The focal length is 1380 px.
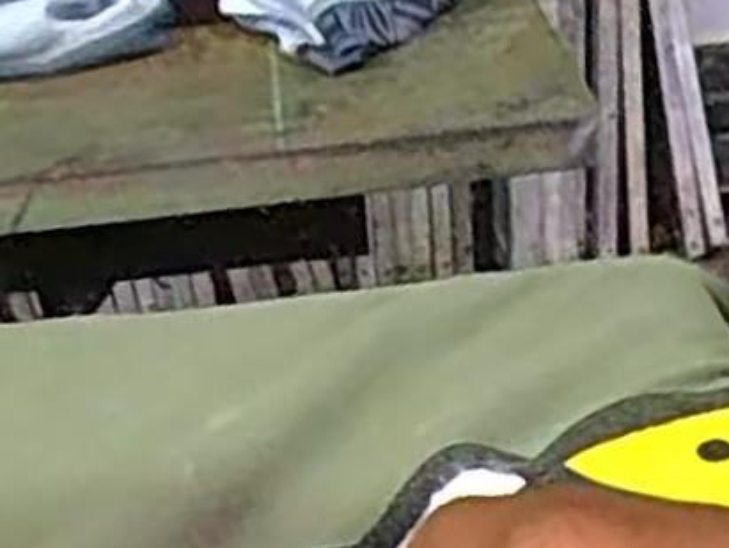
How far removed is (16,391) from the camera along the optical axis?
12.59 inches

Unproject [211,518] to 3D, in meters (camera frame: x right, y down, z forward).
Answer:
(-0.030, 0.048, 0.275)

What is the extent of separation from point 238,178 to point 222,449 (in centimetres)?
15.2

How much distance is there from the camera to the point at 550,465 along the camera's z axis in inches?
11.19

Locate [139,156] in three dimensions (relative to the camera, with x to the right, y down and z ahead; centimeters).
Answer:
(-7.0, -3.6, 43.6)

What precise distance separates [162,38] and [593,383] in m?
0.27

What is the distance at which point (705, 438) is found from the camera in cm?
28.9

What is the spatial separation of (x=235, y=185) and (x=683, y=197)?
168.4 centimetres

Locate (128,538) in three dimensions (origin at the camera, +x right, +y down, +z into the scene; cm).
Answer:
(-4.6, 5.1, 27.0)

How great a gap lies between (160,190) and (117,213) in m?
0.02

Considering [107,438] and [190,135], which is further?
[190,135]

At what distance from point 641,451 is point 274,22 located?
10.66 inches

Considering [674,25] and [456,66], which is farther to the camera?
[674,25]

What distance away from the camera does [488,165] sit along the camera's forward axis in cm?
43.7

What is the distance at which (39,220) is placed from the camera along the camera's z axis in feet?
1.43

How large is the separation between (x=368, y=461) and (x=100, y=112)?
0.22 metres

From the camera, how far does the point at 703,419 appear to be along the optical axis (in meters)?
0.29

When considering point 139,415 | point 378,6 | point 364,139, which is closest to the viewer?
point 139,415

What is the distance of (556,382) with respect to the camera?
12.11 inches

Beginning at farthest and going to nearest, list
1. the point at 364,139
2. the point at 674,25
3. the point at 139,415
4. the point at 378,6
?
the point at 674,25, the point at 378,6, the point at 364,139, the point at 139,415

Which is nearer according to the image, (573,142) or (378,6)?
(573,142)

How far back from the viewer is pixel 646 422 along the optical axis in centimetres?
29.2

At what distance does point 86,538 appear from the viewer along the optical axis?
26.9cm
